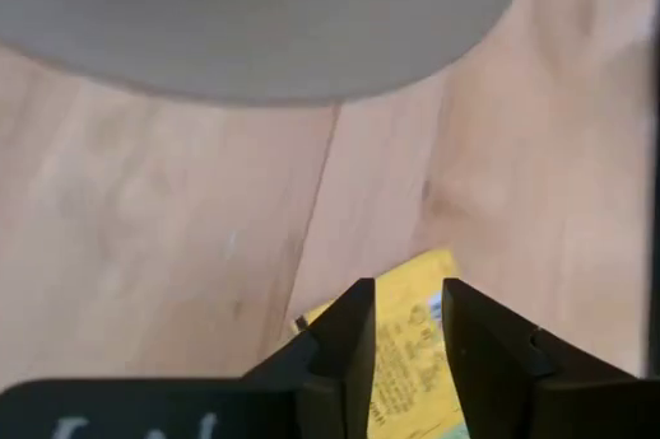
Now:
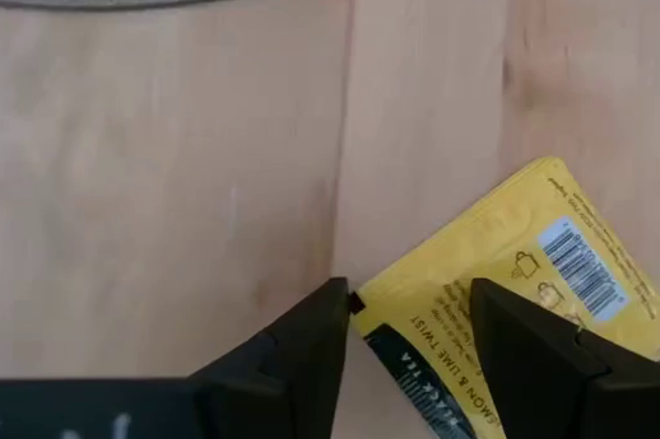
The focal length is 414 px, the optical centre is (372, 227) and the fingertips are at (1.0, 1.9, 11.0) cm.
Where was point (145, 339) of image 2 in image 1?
[147, 334]
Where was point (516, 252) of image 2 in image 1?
[413, 307]
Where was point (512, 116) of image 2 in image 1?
[425, 216]
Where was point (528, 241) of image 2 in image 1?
[421, 300]
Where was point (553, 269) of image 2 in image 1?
[433, 322]
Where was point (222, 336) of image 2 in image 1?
[205, 336]
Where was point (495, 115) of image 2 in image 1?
[414, 214]
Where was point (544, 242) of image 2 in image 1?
[430, 303]
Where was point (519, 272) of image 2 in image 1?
[413, 320]
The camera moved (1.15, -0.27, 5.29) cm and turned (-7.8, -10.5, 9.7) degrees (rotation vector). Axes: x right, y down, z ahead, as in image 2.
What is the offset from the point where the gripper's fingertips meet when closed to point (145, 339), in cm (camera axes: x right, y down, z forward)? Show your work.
In image 1: (147, 334)
Lens distortion: small
With the camera's turn undone = (147, 334) rotated by (7.8, 10.5, -9.7) degrees = (256, 297)
Shift in x = 256 - 145 = 111 px
Pixels from centre = 256 - 372 = -116 px
Depth = (focal length * move right - pixels from centre * move ahead) / shift = (414 * 1.15 - (-116) * 5.29) / 111 = (476.1 - (-613.64)) / 111 = 1089.74 / 111 = 9.8 cm
Right of the camera = (x - centre x) * depth / focal length = (145 - 372) * 9.8 / 414 = -5.4 cm
Down from the camera = (y - centre y) * depth / focal length = (339 - 227) * 9.8 / 414 = 2.7 cm
Offset = (right, down, depth) - fingertips = (-5.4, 2.7, 9.8) - (1.0, 1.9, 11.0) = (-6.4, 0.8, -1.2) cm
Between the fingers? no
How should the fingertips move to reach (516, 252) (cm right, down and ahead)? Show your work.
In image 1: (413, 307)
Lens distortion: small
With the camera's turn undone = (413, 307) rotated by (7.8, 10.5, -9.7) degrees = (499, 237)
Shift in x = 499 - 516 = -17 px
Pixels from centre = 499 - 372 = 127 px
Depth = (focal length * move right - pixels from centre * move ahead) / shift = (414 * 1.15 - 127 * 5.29) / (-17) = (476.1 - 671.83) / (-17) = -195.73 / (-17) = 11.5 cm
Right of the camera = (x - centre x) * depth / focal length = (516 - 372) * 11.5 / 414 = 4.0 cm
Down from the camera = (y - centre y) * depth / focal length = (252 - 227) * 11.5 / 414 = 0.7 cm
Offset = (right, down, depth) - fingertips = (4.0, 0.7, 11.5) - (1.0, 1.9, 11.0) = (3.0, -1.2, 0.5) cm
Between the fingers? maybe
